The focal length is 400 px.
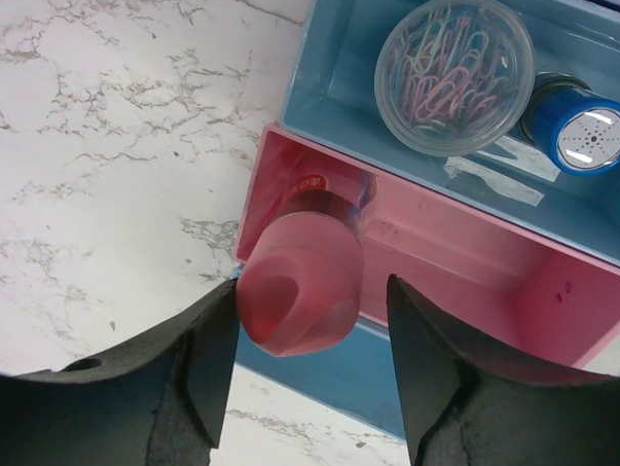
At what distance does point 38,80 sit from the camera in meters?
0.28

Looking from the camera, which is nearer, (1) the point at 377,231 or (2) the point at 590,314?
(2) the point at 590,314

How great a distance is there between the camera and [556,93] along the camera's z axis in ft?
0.52

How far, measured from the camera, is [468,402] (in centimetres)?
6.6

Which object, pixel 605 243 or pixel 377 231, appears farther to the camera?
pixel 377 231

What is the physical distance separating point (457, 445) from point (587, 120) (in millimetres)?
124

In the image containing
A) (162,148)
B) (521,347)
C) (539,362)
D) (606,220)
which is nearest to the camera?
(539,362)

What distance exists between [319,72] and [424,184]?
0.238ft

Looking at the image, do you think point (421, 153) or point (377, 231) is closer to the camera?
point (421, 153)

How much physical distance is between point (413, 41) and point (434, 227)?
0.12m

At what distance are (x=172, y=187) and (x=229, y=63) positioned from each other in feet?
0.32

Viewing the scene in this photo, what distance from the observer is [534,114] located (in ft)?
0.55

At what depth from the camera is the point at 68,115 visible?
0.923ft

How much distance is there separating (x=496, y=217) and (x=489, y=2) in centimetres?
7.9

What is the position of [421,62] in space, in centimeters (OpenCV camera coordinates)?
(4.5, -6.9, 16.3)

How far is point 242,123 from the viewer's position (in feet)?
0.81

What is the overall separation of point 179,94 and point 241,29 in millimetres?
57

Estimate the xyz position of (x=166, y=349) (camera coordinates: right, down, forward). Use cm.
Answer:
(-3.0, 2.4, 8.3)

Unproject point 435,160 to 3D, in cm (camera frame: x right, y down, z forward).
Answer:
(5.6, -3.2, 18.0)

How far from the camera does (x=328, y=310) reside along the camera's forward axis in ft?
0.39

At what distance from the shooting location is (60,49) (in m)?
0.26

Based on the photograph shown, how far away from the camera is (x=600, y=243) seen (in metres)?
0.16

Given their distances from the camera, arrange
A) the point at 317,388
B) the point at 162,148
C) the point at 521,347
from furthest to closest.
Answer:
1. the point at 162,148
2. the point at 317,388
3. the point at 521,347
